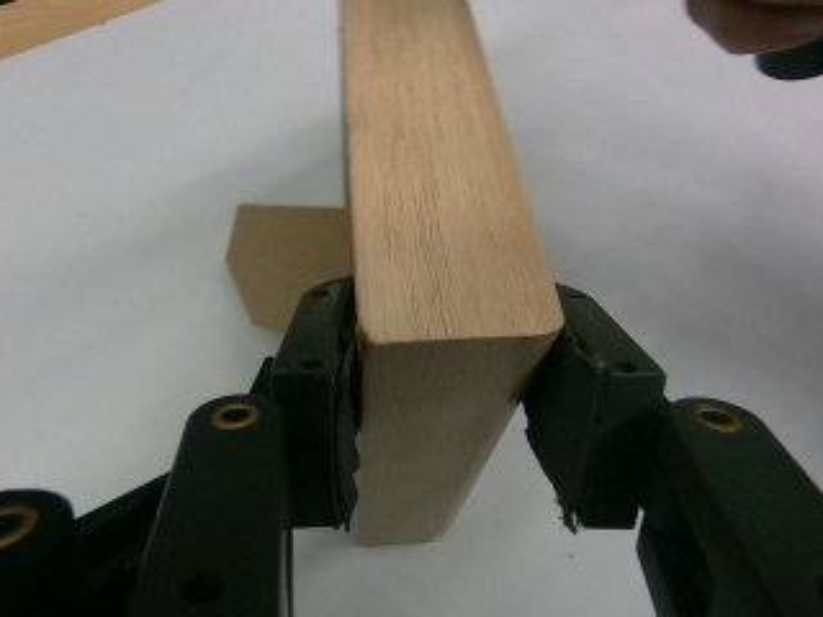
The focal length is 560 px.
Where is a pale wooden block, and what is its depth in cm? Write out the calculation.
Position in the image: (430, 204)
Opposite edges: (354, 273), (549, 266)
Span in pixels = sqrt((549 - 354)^2 + (273 - 266)^2) = 195 px
True span: about 2.6 cm
Distance from the camera = focal length * true span / span in pixels = 560 * 2.6 / 195 = 7.5 cm
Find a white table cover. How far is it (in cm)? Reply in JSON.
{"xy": [39, 232], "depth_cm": 23.3}
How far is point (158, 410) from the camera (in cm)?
19.2
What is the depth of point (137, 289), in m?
0.219
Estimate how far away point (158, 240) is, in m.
0.234
